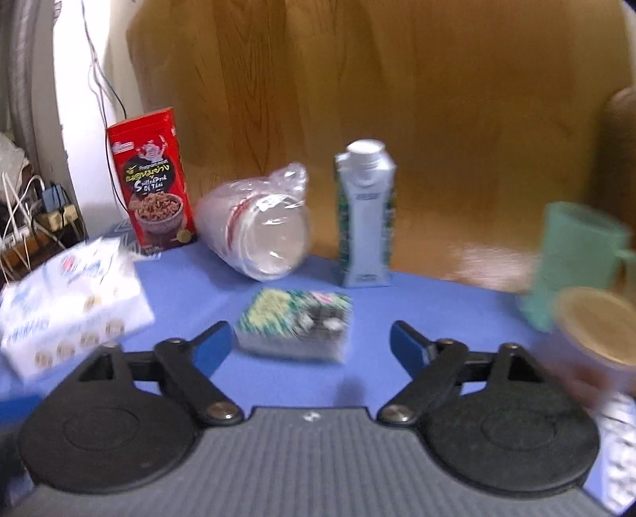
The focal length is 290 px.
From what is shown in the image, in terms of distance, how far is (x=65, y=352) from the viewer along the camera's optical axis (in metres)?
0.17

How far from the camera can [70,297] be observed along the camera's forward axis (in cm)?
17.8

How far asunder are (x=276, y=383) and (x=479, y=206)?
0.840ft

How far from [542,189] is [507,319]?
0.14 meters

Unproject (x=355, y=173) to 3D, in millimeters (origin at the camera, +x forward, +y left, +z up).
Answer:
(223, -35, 64)

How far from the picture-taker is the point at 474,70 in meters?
0.21

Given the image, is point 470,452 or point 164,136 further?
point 164,136

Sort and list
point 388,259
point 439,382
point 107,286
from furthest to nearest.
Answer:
point 388,259 → point 107,286 → point 439,382

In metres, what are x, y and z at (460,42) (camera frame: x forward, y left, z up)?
(0.202, -0.145, 0.205)

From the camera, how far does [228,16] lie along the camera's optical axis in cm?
29.5

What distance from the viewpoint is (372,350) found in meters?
0.19

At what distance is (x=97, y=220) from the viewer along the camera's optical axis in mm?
548

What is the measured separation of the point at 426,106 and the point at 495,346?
8.99 inches

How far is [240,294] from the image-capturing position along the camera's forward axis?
0.850 ft

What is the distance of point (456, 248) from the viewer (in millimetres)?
287

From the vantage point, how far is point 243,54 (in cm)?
32.1

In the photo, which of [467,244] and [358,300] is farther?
[467,244]

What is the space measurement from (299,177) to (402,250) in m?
0.14

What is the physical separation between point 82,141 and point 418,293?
2.267ft

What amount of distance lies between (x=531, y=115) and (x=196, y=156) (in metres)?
0.47

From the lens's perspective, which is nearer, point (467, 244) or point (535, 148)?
point (535, 148)

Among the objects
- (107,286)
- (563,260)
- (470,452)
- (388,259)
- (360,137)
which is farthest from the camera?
(360,137)

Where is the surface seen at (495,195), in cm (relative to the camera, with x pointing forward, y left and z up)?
(25.5, -18.9, 6.1)
